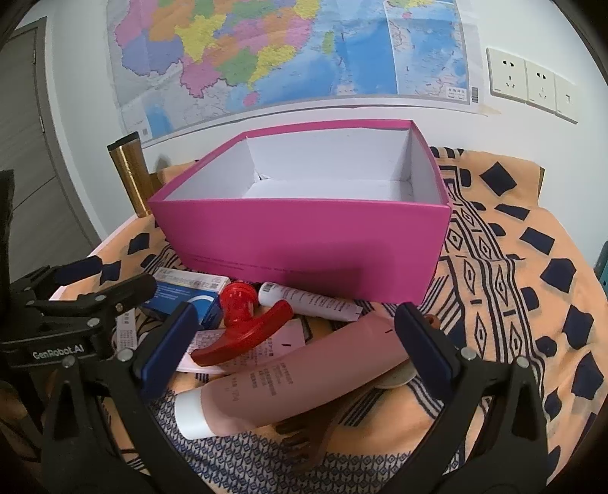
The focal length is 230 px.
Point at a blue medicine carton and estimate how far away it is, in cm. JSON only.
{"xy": [182, 295], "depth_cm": 21.2}
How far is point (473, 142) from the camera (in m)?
0.293
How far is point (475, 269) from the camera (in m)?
0.184
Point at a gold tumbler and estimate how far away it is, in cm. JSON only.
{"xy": [131, 175], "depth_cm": 41.5}
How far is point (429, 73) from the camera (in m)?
0.260
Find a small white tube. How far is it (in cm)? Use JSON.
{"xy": [308, 302], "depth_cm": 19.5}
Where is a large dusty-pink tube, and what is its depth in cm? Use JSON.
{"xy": [300, 376], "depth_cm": 12.5}
